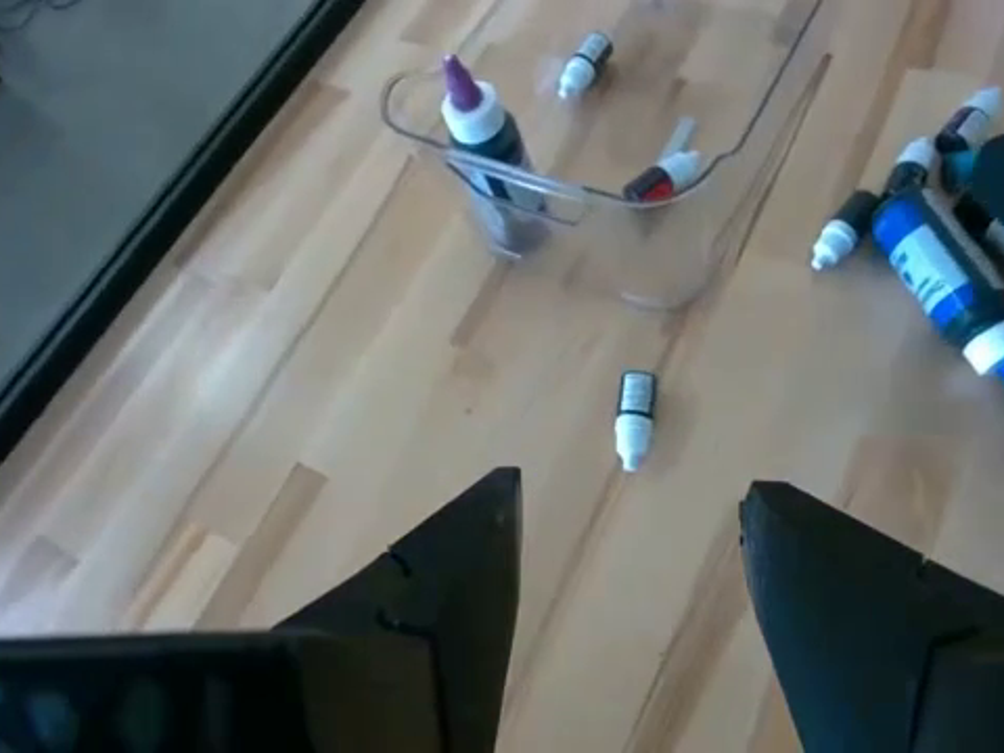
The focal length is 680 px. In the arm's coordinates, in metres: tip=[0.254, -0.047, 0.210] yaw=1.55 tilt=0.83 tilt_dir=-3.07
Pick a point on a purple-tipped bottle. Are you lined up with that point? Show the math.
Purple-tipped bottle: pixel (480, 124)
Spot straight below the gripper: (652, 645)
Error right in the picture ≈ -0.065 m
Error up in the picture ≈ 0.209 m
Picture right, in the arm's axes = (cos(yaw), sin(yaw)) = (cos(1.55), sin(1.55)) = (0.021, 1.000)
Picture up, in the arm's axes = (-sin(yaw), cos(yaw)) = (-1.000, 0.021)
Move = error right · picture right + error up · picture up = -0.065 · (0.021, 1.000) + 0.209 · (-1.000, 0.021) = (-0.210, -0.061) m
Target = tip + move = (0.254, -0.047) + (-0.210, -0.061) = (0.044, -0.108) m
Length of the move = √((-0.210)² + (-0.061)²) = 0.219 m
Lined up (within 0.02 m)? 0.219 ≥ 0.02, so no
